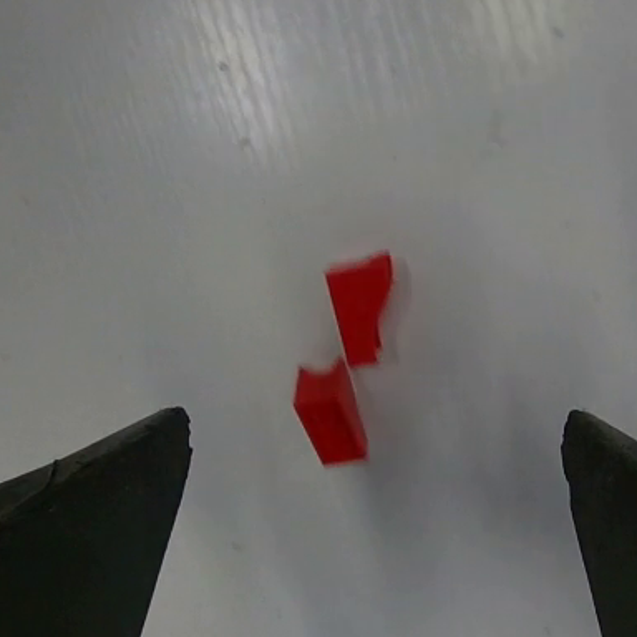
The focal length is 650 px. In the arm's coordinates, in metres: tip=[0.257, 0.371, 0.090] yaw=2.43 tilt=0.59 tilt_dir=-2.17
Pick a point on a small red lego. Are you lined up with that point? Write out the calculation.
Small red lego: at (325, 402)
Where the gripper would land: (398, 339)
Gap right in the image ≈ -0.022 m
Gap up in the image ≈ -0.016 m
Image right, in the arm's axes = (cos(yaw), sin(yaw)) = (cos(2.43), sin(2.43)) = (-0.757, 0.653)
Image up, in the arm's axes = (-sin(yaw), cos(yaw)) = (-0.653, -0.757)
Move = gap right × image right + gap up × image up = -0.022 × (-0.757, 0.653) + (-0.016) × (-0.653, -0.757) = (0.027, -0.002) m
New position = tip + move = (0.257, 0.371) + (0.027, -0.002) = (0.284, 0.369) m
Distance to move = √(0.027² + (-0.002)²) = 0.027 m
Lined up (within 0.02 m)? 0.027 ≥ 0.02, so no
